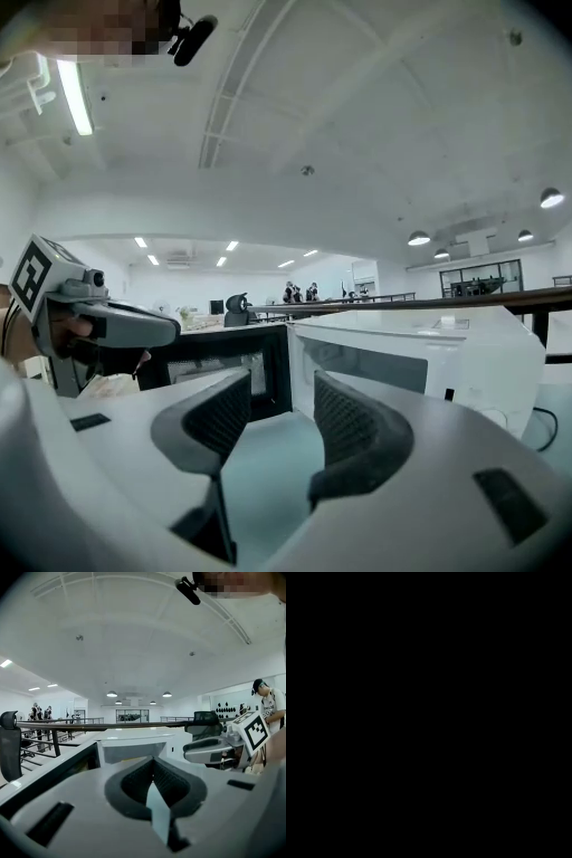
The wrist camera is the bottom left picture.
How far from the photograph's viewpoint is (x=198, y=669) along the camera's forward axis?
3349 mm

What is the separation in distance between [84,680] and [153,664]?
12.062ft

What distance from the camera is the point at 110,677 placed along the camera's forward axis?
15.060ft

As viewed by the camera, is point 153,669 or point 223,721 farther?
point 153,669

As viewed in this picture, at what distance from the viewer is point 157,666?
12.157 ft

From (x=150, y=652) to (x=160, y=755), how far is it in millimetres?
3650

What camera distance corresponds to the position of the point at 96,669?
12.100 feet

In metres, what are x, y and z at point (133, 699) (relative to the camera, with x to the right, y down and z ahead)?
(-0.825, -1.322, 6.981)

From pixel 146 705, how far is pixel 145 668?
3.715 metres

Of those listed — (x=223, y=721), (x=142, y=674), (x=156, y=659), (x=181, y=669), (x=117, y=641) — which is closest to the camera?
(x=223, y=721)

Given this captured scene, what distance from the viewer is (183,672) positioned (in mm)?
4064

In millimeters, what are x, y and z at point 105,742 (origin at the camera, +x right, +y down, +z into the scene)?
(-151, 110, 324)

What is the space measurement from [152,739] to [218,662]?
4349mm

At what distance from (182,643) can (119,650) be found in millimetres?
2358

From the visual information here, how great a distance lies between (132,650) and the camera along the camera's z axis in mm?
2837

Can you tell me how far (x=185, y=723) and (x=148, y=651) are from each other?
324.4 cm

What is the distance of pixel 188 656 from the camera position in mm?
2847

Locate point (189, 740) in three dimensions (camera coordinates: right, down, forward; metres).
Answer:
(0.221, 0.124, 0.356)

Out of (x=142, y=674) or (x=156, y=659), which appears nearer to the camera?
(x=156, y=659)

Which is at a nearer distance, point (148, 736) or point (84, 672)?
point (148, 736)

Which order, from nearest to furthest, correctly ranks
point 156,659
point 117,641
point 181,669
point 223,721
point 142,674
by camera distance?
point 223,721 < point 117,641 < point 156,659 < point 181,669 < point 142,674

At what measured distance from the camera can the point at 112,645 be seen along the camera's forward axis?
8.153ft

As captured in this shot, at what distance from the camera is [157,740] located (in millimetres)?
358
